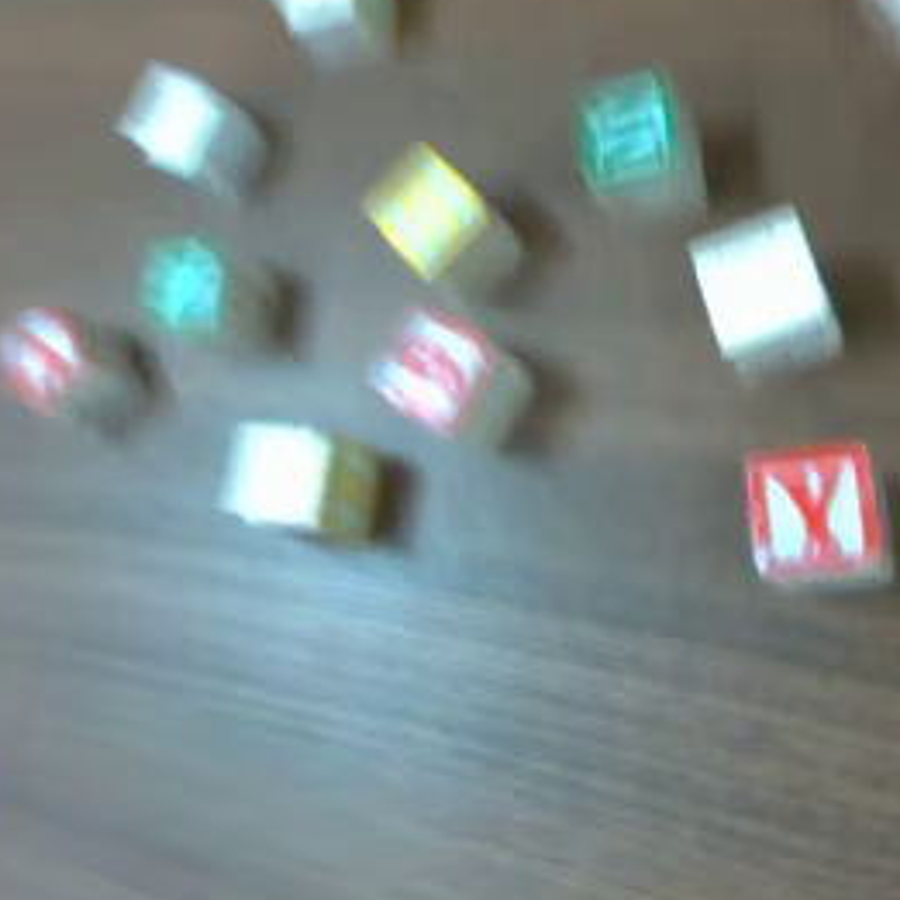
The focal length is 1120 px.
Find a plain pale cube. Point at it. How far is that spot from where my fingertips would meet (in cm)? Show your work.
Where the fingertips would meet: at (500, 783), depth ~ 9.5 cm
Plain pale cube: at (763, 291), depth ~ 29.9 cm
Ahead = object depth - fingertip depth = 29.9 - 9.5 = 20.4 cm
Right of the fingertips ~ 7.0 cm
Down from the fingertips ~ -5.7 cm
Straight-line distance = sqrt(ahead**2 + right**2 + down**2) = sqrt(20.4**2 + 7.0**2 + (-5.7)**2) = 22.3 cm
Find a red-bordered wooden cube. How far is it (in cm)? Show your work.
Location: (808, 484)
Opposite edges: (813, 447), (824, 585)
Span in pixels = sqrt((824 - 813)**2 + (585 - 447)**2) = 138 px
Physical span ~ 3.4 cm
Depth = focal length * physical span / span in pixels = 1120 * 3.4 / 138 = 27.6 cm
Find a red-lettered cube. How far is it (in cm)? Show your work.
Location: (450, 377)
Opposite edges: (395, 341), (515, 422)
Span in pixels = sqrt((515 - 395)**2 + (422 - 341)**2) = 145 px
Physical span ~ 4.6 cm
Depth = focal length * physical span / span in pixels = 1120 * 4.6 / 145 = 35.5 cm
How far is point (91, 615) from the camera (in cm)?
39.9
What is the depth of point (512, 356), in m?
0.36
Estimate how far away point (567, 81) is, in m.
0.38
